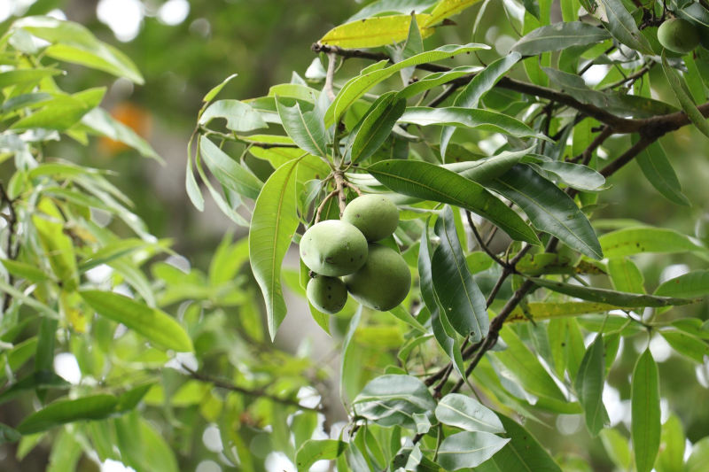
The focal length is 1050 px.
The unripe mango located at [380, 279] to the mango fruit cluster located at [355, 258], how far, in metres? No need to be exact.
Around 0.04 m.

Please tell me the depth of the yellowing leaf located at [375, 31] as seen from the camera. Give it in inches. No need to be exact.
Estimated at 44 in.

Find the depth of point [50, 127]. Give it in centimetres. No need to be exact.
Its depth is about 138 cm.

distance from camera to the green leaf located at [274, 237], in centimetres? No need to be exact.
Approximately 98 cm.

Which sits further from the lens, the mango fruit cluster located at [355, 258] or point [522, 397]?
That would be point [522, 397].

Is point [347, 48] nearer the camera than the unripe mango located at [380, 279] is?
No

